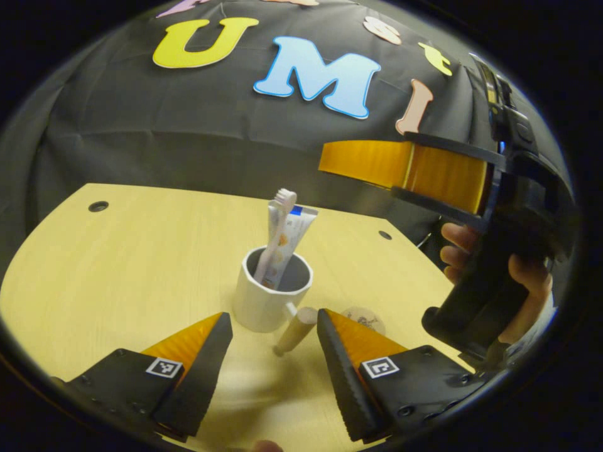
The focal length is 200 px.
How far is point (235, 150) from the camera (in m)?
0.574
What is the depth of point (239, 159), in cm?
59.2
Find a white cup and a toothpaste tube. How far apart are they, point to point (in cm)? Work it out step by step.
White cup: at (264, 306), depth: about 21.6 cm
Toothpaste tube: at (300, 217), depth: about 20.7 cm
Difference in the image plane: about 12.0 cm
Depth difference = 21.6 - 20.7 = 0.9 cm
Distance = sqrt(difference in the image plane^2 + depth difference^2) = sqrt(12.0^2 + 0.9^2) = 12.0 cm
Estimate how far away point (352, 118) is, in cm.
54.8
